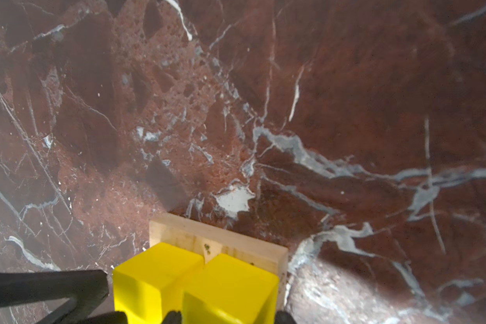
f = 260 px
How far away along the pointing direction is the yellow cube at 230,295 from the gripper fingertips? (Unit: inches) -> 0.2 inches forward.
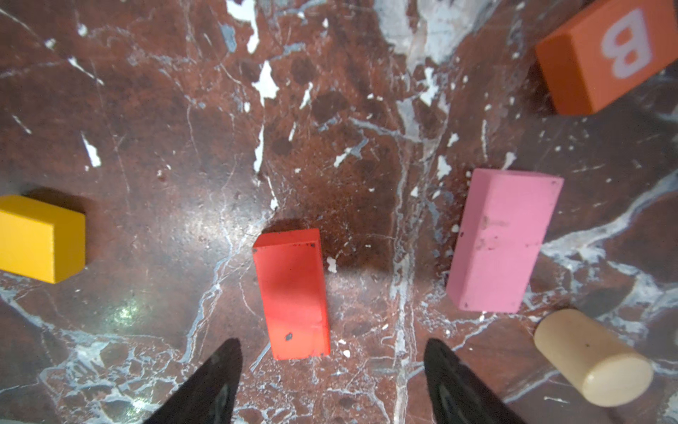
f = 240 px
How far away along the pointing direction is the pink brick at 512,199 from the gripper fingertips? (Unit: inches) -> 1.0 inches forward.
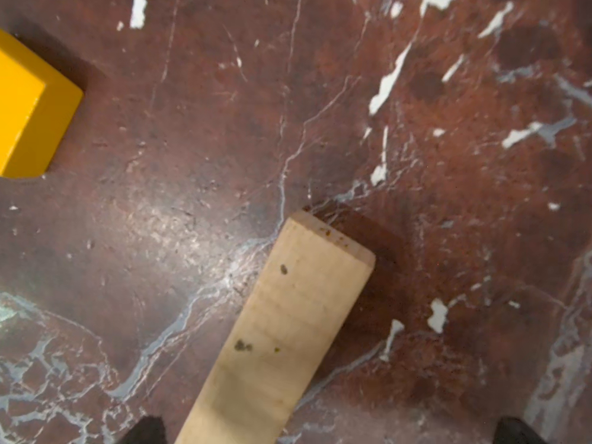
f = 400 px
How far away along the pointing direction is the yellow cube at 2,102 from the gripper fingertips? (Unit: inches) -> 1.9 inches forward.
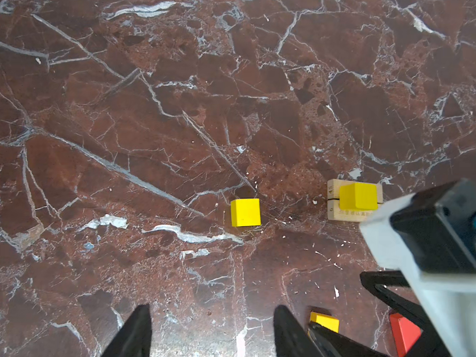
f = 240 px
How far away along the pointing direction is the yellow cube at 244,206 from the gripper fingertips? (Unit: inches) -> 7.4 inches forward.
